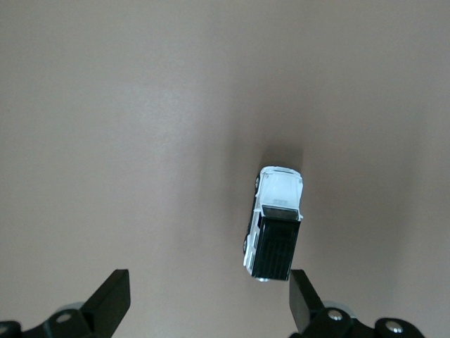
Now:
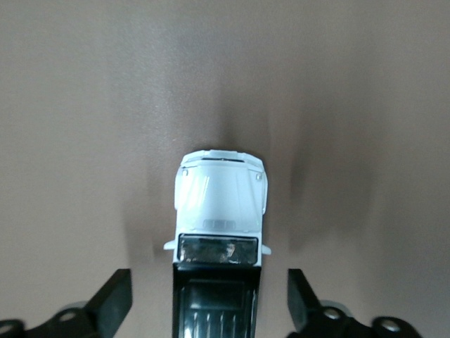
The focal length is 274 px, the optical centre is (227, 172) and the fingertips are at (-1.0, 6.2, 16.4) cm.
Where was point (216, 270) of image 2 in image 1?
[280, 220]
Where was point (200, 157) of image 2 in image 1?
[273, 169]
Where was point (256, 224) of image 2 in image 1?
[297, 203]
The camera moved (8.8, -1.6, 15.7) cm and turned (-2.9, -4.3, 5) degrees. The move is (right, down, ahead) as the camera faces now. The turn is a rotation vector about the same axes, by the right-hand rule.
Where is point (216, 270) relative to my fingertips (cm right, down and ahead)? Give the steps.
Same point in image 1: (280, 220)
Lens distortion: small
Corrected for the turn = (280, 220) rotated by (2.9, 4.3, -5) degrees = (305, 201)
Parallax in x = 305 - 216 = 89 px
Pixels from centre = 305 - 227 = 78 px
Depth = (focal length · move right - pixels from centre · move ahead) / parallax = (274 · 8.8 - 78 · 15.7) / 89 = (2411.2 - 1224.6) / 89 = 1186.6 / 89 = 13.3 cm
Right of the camera = (x - centre x) · depth / focal length = (216 - 227) · 13.3 / 274 = -0.5 cm
Down from the camera = (y - centre y) · depth / focal length = (270 - 172) · 13.3 / 274 = 4.8 cm
From the fingertips = (right, down, depth) - fingertips = (-0.5, 4.8, 13.3) - (-1.0, 6.2, 16.4) = (0.5, -1.4, -3.1) cm
Between the fingers? maybe
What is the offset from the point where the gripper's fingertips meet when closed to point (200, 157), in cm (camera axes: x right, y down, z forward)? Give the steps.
Same point in image 1: (273, 169)
Lens distortion: small
Corrected for the turn = (273, 169) rotated by (2.9, 4.3, -5) degrees = (294, 150)
Parallax in x = 294 - 200 = 94 px
Pixels from centre = 294 - 227 = 67 px
Depth = (focal length · move right - pixels from centre · move ahead) / parallax = (274 · 8.8 - 67 · 15.7) / 94 = (2411.2 - 1051.9) / 94 = 1359.3 / 94 = 14.5 cm
Right of the camera = (x - centre x) · depth / focal length = (200 - 227) · 14.5 / 274 = -1.4 cm
Down from the camera = (y - centre y) · depth / focal length = (157 - 172) · 14.5 / 274 = -0.8 cm
From the fingertips = (right, down, depth) - fingertips = (-1.4, -0.8, 14.5) - (-1.0, 6.2, 16.4) = (-0.4, -7.0, -1.9) cm
Between the fingers? no
